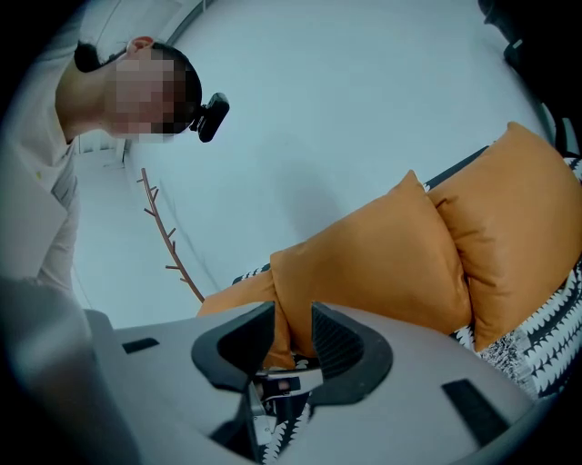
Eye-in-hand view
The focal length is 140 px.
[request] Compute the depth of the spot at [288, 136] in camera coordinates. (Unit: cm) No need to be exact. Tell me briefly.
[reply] The camera sees the spot at [288, 136] at a depth of 44 cm.
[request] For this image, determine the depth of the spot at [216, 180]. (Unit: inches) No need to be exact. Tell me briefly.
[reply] The spot at [216, 180] is at a depth of 24 in.
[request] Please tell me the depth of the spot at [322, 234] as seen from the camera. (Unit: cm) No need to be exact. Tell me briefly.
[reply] The spot at [322, 234] is at a depth of 36 cm.
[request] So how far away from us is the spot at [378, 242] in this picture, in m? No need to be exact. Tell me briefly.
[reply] The camera sees the spot at [378, 242] at a depth of 0.25 m.
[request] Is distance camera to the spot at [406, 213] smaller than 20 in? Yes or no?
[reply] Yes.
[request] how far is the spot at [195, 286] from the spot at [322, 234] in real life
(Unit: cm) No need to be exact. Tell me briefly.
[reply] distance from the spot at [322, 234] to the spot at [195, 286] is roughly 85 cm
